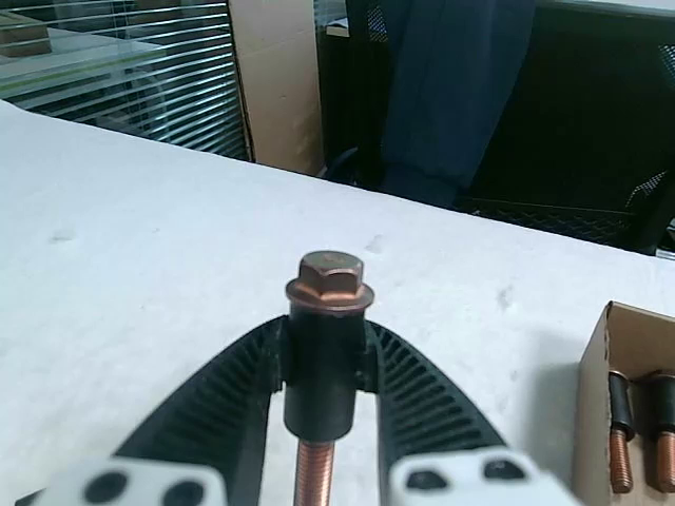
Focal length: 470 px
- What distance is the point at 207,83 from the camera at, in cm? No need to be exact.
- About 141 cm from the camera.
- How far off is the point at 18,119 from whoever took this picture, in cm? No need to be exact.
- About 63 cm.
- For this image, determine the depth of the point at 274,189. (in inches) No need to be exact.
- Close to 20 in.
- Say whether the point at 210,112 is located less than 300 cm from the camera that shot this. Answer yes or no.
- yes
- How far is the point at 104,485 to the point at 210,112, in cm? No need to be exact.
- Roughly 150 cm.
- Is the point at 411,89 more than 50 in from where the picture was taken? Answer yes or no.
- no
